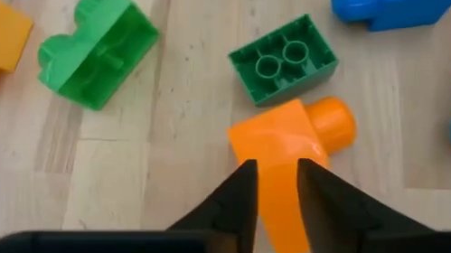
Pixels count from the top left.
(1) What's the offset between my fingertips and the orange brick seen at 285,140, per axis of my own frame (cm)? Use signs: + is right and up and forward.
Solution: +0.6, +0.1, +2.4
